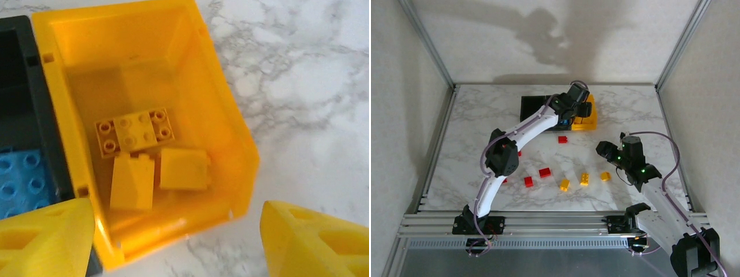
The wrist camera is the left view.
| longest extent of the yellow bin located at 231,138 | 18.2 centimeters |
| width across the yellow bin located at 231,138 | 12.0 centimeters |
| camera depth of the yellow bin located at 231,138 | 20.0 centimeters |
